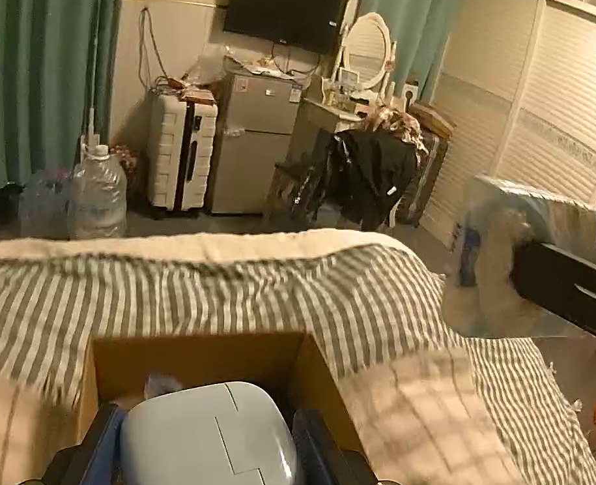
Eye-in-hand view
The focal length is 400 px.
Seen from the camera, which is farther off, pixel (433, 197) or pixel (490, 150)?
pixel (433, 197)
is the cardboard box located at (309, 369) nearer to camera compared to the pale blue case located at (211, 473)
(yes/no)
no
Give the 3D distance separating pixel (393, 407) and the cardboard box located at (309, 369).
around 0.4 feet
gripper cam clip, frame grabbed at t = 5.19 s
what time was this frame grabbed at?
5.19 s
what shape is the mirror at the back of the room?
oval
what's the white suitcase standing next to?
It's standing next to a small grey fridge.
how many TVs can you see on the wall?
just one
